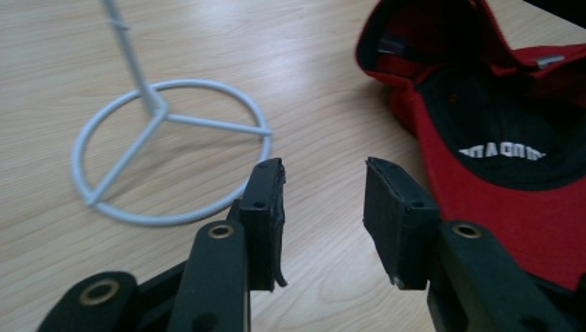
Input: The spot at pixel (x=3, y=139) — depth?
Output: That's 8.4 in.
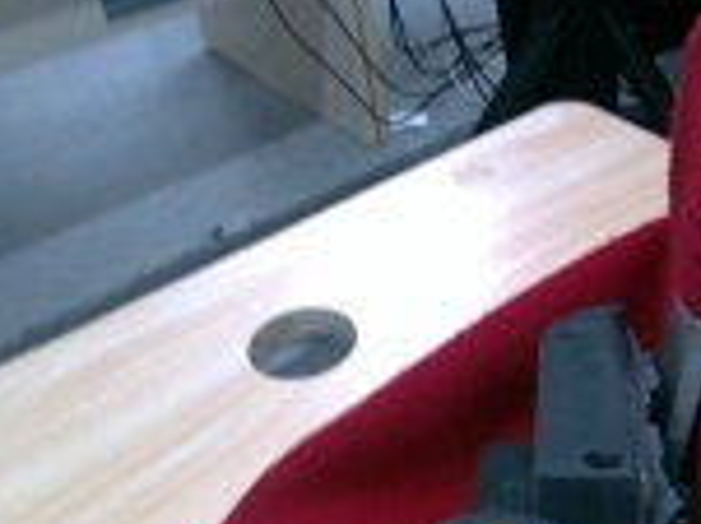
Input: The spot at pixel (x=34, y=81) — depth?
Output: That's 81.4 in.
